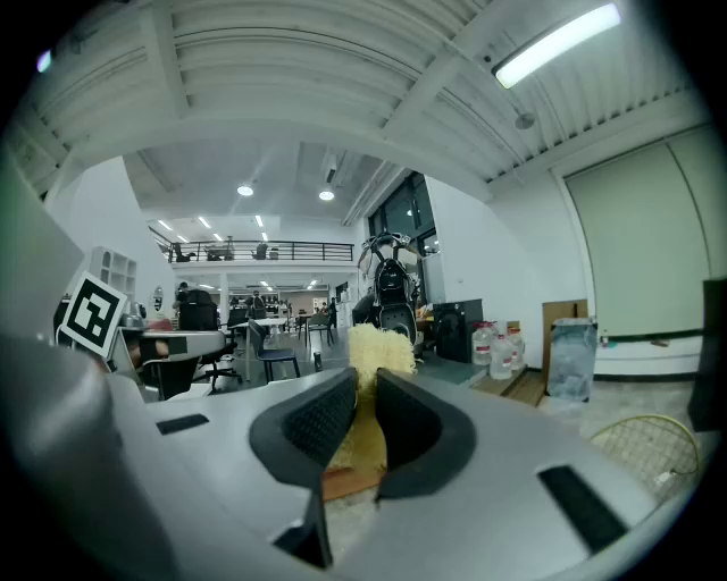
Prompt: Please report the distance between the lens and the spot at (424, 199).
Response: Roughly 12.3ft from the viewpoint.

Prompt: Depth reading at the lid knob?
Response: The camera can't see the lid knob from here.

Prompt: Let me know the depth of the spot at (289, 257).
Response: Depth: 18.7ft.

Prompt: How far apart are the yellow sponge located at (378, 352) and the spot at (245, 255) in real space, point to point?
Response: Straight line: 21.4ft.

